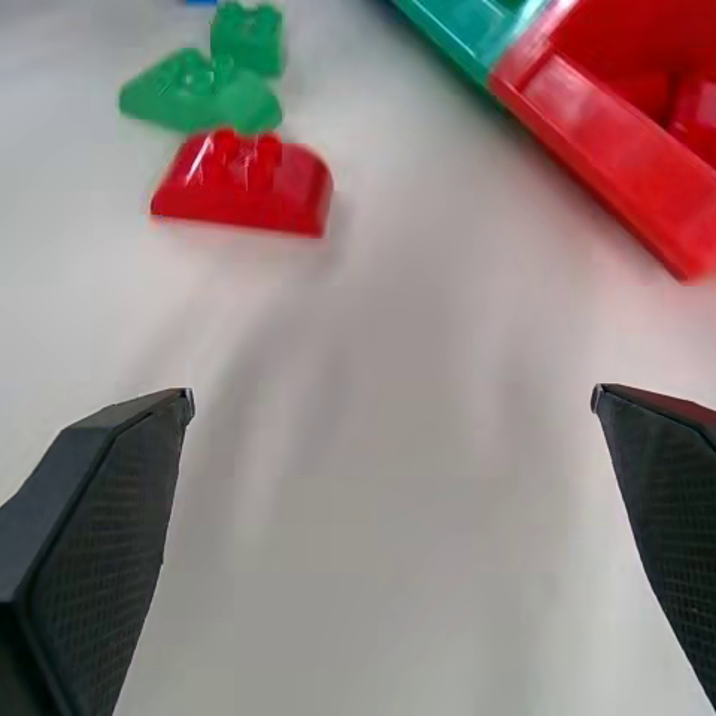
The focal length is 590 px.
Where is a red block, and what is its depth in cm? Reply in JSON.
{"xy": [243, 181], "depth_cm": 20.4}
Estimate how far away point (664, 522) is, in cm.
8.2
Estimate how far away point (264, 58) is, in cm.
26.2
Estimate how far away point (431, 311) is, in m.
0.200
